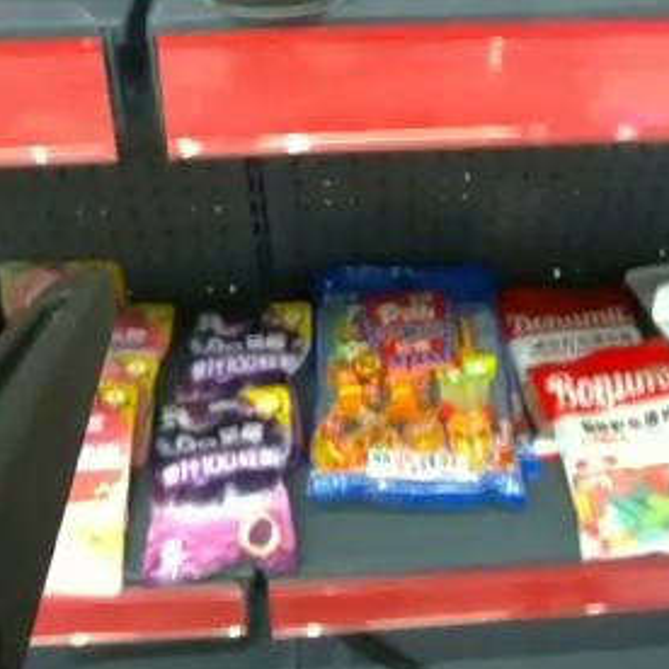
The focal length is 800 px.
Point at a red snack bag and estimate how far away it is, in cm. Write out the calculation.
Location: (648, 495)
Endpoints: (608, 350), (664, 551)
Span in pixels = √((664 − 608)² + (551 − 350)²) = 209 px
Physical span ≈ 15.9 cm
Depth = focal length × physical span ÷ span in pixels = 800 × 15.9 ÷ 209 = 60.9 cm
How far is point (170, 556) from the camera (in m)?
0.566
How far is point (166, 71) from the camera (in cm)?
27.1
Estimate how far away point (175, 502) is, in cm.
58.9
